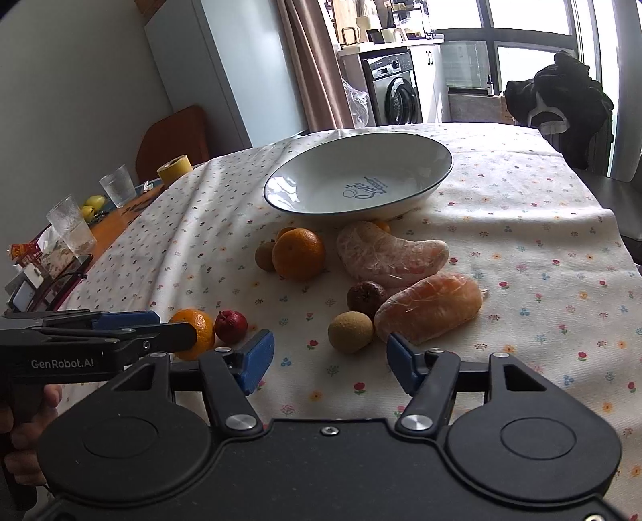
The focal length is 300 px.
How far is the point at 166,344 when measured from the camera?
160mm

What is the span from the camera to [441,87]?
86.20 inches

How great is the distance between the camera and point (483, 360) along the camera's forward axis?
153 mm

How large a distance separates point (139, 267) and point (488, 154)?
49.7 cm

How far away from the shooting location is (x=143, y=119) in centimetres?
113.4

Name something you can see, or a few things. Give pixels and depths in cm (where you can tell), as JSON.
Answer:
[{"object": "yellow tape roll", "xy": [174, 168], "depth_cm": 58.6}, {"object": "small red fruit", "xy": [230, 326], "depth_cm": 20.6}, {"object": "white plate", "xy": [437, 172]}, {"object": "dark round fruit", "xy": [364, 295], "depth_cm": 19.3}]

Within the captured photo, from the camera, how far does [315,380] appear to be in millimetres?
175

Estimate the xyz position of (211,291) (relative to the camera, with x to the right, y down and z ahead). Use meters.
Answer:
(-0.111, 0.025, 0.266)

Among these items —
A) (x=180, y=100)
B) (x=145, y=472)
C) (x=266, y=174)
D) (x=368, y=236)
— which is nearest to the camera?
(x=145, y=472)

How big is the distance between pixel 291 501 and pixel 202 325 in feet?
0.601

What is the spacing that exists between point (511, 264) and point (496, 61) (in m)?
2.801

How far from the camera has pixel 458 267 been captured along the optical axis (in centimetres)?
21.6

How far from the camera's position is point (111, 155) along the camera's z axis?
1067 mm

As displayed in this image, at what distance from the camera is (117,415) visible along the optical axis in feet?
0.160

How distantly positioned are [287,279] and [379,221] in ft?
0.295

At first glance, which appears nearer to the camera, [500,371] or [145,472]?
[145,472]

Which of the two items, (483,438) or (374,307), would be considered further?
(374,307)

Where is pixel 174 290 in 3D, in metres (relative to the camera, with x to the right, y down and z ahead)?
(-0.163, 0.028, 0.285)
